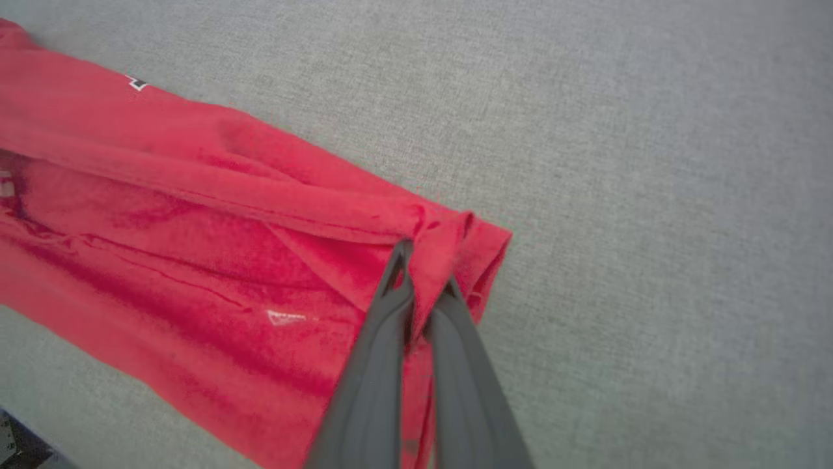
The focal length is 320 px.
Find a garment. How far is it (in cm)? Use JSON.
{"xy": [198, 235], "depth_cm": 16.0}
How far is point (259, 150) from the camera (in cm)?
16.2
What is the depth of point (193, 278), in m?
0.16
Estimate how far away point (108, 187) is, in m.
0.17
